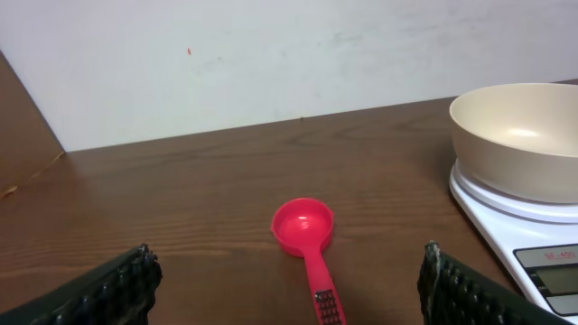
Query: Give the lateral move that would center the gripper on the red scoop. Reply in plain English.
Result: Approximately 1.2 centimeters right.
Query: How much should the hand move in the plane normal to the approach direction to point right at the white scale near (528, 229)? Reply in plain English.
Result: To line the gripper up with the white scale near (528, 229) in its own frame, it should move 21.4 centimeters right and 9.7 centimeters down.
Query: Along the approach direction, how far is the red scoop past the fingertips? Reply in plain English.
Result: 19.0 centimeters forward.
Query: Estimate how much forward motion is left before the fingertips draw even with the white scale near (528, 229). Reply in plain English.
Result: 13.8 centimeters more.
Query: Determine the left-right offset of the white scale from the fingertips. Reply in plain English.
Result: 21.4 centimeters right to line up with the white scale.
